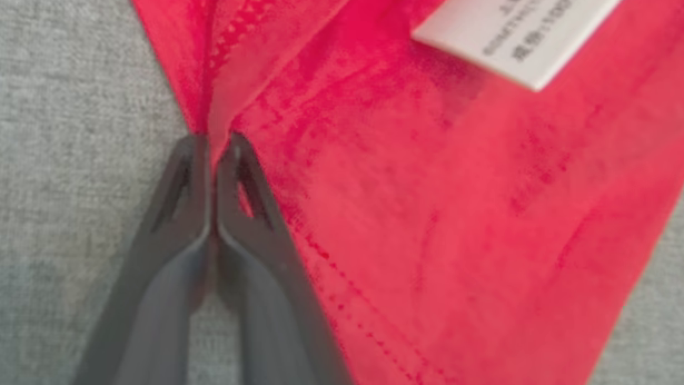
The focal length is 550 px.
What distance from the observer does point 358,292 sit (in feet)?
0.365

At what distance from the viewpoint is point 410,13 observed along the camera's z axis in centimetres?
12.0

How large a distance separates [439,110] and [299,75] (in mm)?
31

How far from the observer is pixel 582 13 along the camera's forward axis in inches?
3.93

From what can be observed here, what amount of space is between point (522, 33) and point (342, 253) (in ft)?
0.168

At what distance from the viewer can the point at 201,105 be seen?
0.100 metres

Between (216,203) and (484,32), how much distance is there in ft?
0.199

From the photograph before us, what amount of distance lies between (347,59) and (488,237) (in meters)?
0.048

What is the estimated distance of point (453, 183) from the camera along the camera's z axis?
0.122m

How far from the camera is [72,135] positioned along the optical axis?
9.0 cm

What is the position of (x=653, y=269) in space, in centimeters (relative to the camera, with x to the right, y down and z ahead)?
(7.0, 1.7, 14.9)

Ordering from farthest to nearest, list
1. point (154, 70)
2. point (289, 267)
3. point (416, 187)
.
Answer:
1. point (416, 187)
2. point (154, 70)
3. point (289, 267)

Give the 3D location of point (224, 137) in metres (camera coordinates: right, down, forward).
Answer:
(-0.021, -0.010, 0.099)

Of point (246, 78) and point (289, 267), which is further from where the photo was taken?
point (246, 78)

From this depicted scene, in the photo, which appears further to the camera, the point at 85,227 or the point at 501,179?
the point at 501,179

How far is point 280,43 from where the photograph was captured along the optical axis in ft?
0.325

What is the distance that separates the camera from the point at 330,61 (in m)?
0.112
